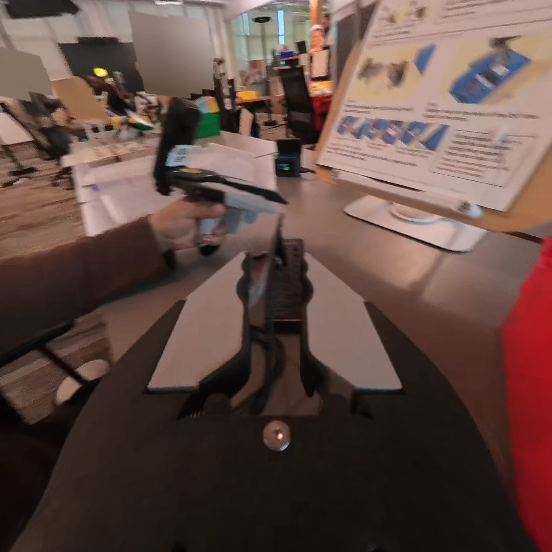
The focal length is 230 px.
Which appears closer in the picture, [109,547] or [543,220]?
[109,547]

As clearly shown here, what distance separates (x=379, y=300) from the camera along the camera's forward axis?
0.969 feet

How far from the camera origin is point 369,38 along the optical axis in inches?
14.38

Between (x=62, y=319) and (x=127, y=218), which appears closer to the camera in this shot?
(x=62, y=319)

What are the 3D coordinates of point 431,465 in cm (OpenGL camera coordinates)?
(3.1, -3.7, -4.6)

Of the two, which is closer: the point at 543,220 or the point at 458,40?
the point at 543,220

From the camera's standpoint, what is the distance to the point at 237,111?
4185 mm

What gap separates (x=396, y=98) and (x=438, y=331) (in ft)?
1.090

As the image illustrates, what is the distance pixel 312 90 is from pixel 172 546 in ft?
11.364

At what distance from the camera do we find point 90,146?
127.5 cm

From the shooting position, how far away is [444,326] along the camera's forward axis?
259 millimetres

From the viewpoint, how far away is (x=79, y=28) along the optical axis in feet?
16.217

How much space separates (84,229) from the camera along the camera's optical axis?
225.8 cm

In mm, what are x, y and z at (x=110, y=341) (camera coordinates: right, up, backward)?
(-197, -77, -275)

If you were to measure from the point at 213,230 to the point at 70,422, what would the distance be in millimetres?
356

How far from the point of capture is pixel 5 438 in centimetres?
26.9

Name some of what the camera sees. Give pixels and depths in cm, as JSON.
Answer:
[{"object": "hub", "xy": [286, 293], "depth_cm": 28.3}]

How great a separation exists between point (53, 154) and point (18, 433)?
4315mm
